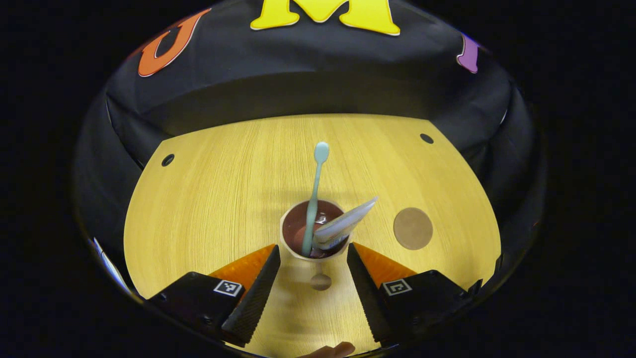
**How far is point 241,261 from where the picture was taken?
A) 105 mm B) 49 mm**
A

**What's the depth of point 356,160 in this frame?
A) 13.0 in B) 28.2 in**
A

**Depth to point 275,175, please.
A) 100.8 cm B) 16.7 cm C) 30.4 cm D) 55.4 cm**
C

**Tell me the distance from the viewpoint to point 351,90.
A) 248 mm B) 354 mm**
B

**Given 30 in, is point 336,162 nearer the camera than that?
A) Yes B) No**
A

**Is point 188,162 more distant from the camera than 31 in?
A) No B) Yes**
A

